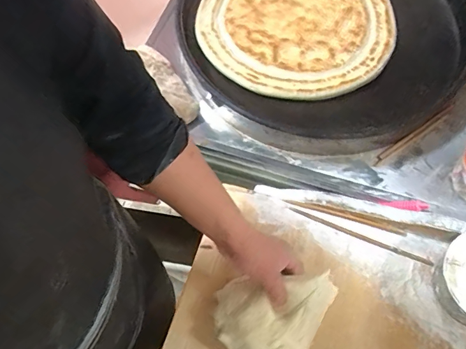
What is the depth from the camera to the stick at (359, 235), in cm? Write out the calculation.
Opposite edges: (289, 208), (434, 266)
Real span across the line of sight ~ 24.7 cm
Span in pixels = sqrt((434 - 289)**2 + (266 - 208)**2) = 156 px
Focal length ~ 400 px
Distance = focal length * real span / span in pixels = 400 * 24.7 / 156 = 63.3 cm
